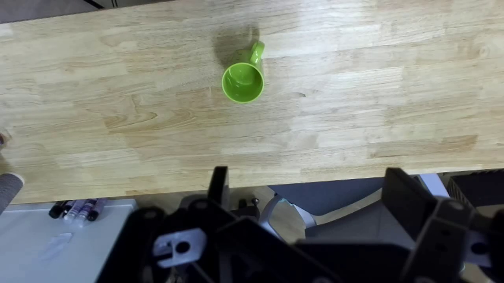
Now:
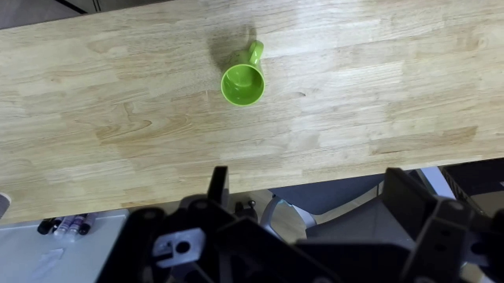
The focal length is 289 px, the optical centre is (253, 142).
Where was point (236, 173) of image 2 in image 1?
[235, 169]
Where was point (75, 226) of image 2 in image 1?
[84, 212]
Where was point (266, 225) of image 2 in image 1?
[265, 223]
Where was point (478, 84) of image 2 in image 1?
[479, 93]
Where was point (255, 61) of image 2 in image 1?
[255, 60]
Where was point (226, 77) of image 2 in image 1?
[228, 74]
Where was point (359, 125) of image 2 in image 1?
[358, 128]
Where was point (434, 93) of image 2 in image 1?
[434, 100]
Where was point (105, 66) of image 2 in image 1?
[116, 59]
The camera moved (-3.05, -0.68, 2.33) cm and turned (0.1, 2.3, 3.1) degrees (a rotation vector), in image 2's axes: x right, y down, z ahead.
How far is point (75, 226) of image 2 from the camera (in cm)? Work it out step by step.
Same point in image 1: (84, 212)
Lens distortion: small
Without the rotation = (84, 212) rotated by (-0.1, -2.3, -3.1) degrees = (72, 224)
Disparity in x = 72 − 75 = -3 px, too small to triangulate
Depth ≈ 166.3 cm
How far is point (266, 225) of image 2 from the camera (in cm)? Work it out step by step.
Same point in image 1: (265, 223)
Lens distortion: small
Without the rotation = (265, 223) rotated by (-0.1, -2.3, -3.1) degrees = (258, 223)
Disparity in x = 258 − 266 = -8 px, too small to triangulate
Depth ≈ 103.9 cm
